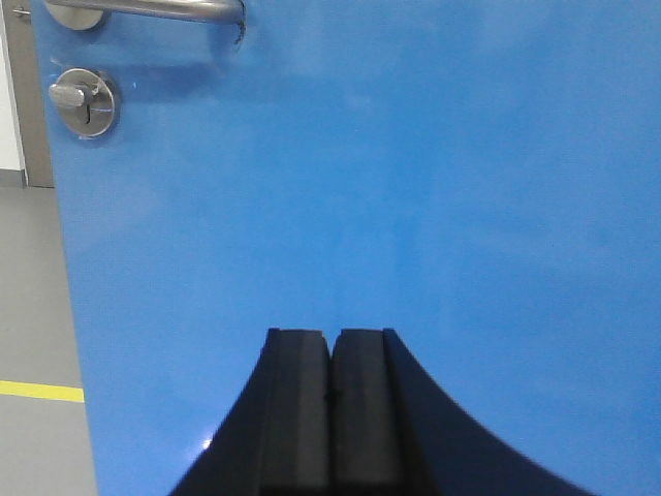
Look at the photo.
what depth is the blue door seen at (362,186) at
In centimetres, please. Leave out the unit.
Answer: 41.2
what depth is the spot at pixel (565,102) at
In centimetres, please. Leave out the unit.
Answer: 37.4
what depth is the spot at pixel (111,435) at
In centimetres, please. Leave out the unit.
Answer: 54.8
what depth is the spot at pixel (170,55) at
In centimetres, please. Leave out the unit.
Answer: 38.6
